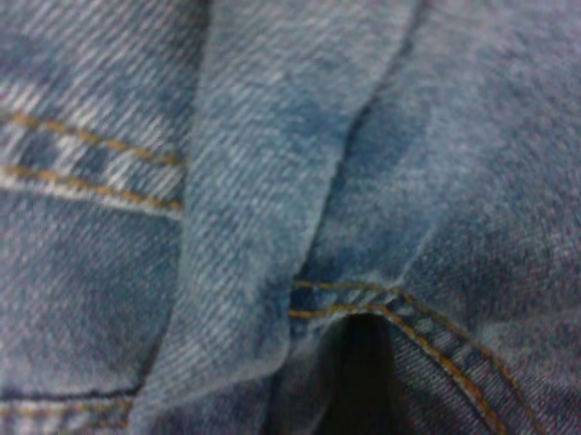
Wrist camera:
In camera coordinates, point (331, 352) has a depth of 3.9 in.
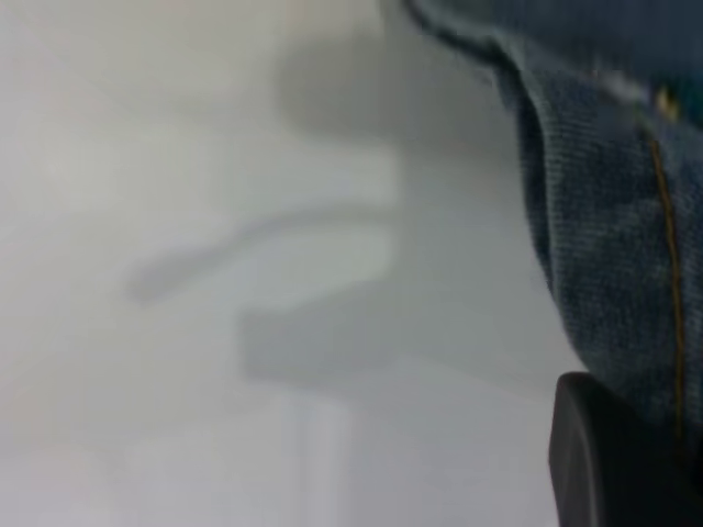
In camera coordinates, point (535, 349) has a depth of 8.1 in.
